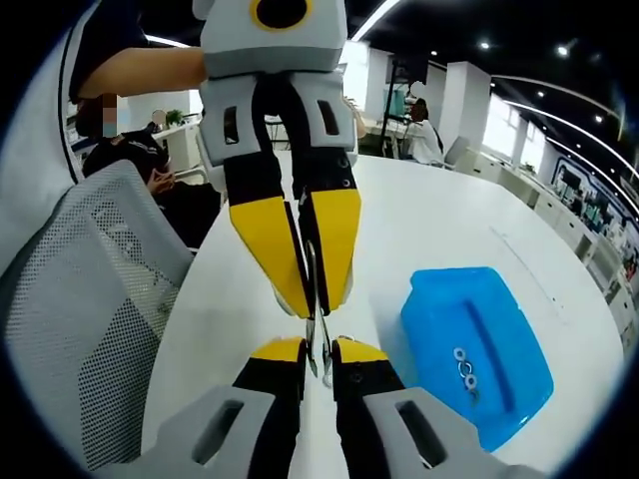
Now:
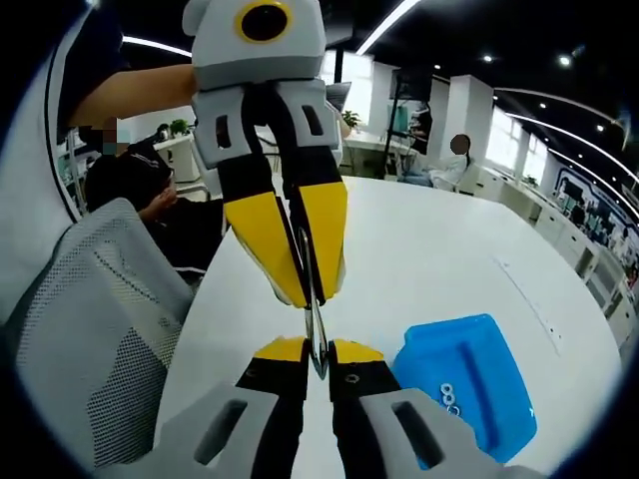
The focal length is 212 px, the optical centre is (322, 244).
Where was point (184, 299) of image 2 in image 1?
[181, 264]
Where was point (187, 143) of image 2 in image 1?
[181, 132]
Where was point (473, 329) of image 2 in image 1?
[479, 281]
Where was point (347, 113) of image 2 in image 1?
[343, 98]
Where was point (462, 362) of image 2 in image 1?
[470, 319]
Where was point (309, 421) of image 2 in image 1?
[314, 378]
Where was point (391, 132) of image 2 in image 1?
[388, 115]
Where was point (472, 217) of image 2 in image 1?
[469, 192]
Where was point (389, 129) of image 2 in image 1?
[386, 112]
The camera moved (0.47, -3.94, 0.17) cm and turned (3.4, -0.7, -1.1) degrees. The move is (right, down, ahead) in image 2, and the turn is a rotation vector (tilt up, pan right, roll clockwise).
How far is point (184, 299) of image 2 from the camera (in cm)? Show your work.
Match in image 1: (181, 264)
Lens distortion: too large to triangulate
Depth ≈ 22.6 cm
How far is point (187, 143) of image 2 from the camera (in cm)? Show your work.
Match in image 1: (181, 132)
Lens distortion: too large to triangulate
Depth ≈ 238.9 cm
